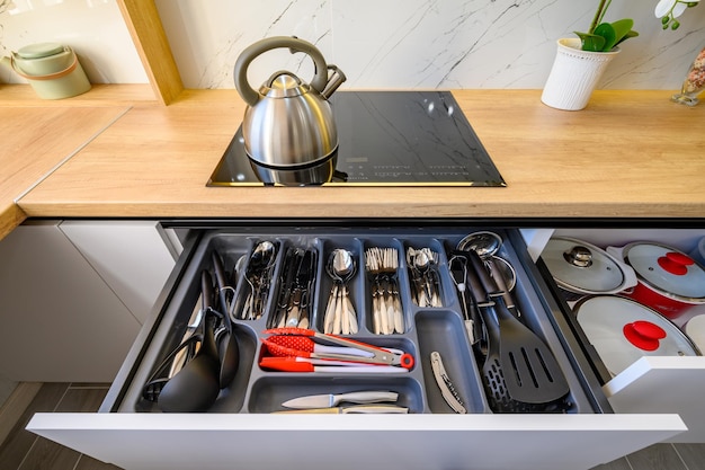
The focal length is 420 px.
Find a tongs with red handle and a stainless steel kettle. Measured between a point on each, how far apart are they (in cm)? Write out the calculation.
Tongs with red handle: at (321, 352), depth ≈ 74.5 cm
Stainless steel kettle: at (288, 108), depth ≈ 80.3 cm
Gap across the image ≈ 45.8 cm
Depth gap = 80.3 − 74.5 = 5.8 cm
Total distance = √(gap across the image² + depth gap²) = √(45.8² + 5.8²) = 46.2 cm
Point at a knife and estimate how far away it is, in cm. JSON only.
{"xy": [349, 410], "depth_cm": 70.0}
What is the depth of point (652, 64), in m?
1.180
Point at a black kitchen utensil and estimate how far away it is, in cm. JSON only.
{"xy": [518, 351], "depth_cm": 72.6}
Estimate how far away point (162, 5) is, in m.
1.109
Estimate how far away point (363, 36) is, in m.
1.159
